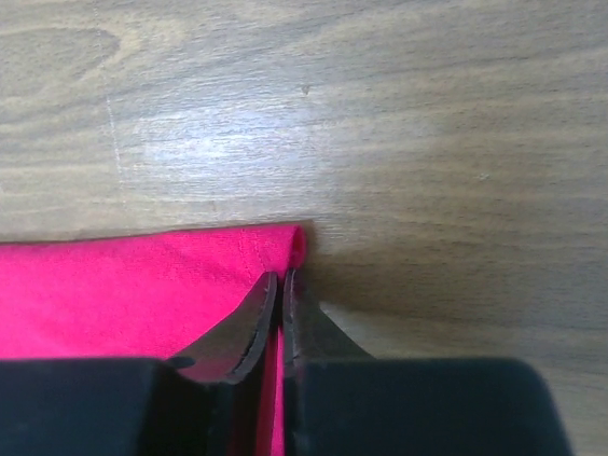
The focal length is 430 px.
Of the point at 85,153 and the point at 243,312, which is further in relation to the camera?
the point at 85,153

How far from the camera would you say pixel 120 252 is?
0.175 m

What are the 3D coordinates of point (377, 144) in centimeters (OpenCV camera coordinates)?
(2.3, -2.6, 13.4)

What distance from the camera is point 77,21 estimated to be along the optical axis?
0.159 meters

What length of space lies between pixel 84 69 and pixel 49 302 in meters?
0.105

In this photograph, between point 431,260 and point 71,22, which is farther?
point 71,22

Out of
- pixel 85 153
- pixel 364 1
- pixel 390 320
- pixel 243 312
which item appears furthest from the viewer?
pixel 85 153

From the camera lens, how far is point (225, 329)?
0.093 metres

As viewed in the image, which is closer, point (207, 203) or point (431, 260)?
point (431, 260)

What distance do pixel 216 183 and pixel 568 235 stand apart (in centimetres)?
11.5

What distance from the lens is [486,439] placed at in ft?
0.099

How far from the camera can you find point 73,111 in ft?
0.560

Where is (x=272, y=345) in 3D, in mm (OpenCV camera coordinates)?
(-6, 24, 86)

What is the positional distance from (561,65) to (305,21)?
0.242ft

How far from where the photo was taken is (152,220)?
0.171 m

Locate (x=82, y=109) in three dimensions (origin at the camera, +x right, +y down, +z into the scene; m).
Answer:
(-0.089, -0.048, 0.169)

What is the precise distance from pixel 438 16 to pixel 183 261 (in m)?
0.120

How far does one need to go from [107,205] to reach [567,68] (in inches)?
6.64

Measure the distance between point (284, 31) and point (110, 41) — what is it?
0.070 meters

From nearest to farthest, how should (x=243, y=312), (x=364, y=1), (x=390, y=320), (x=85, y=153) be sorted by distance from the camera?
(x=243, y=312), (x=364, y=1), (x=390, y=320), (x=85, y=153)

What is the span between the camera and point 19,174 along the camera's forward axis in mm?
190

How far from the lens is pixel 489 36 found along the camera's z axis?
0.382ft

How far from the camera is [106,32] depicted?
0.156 m
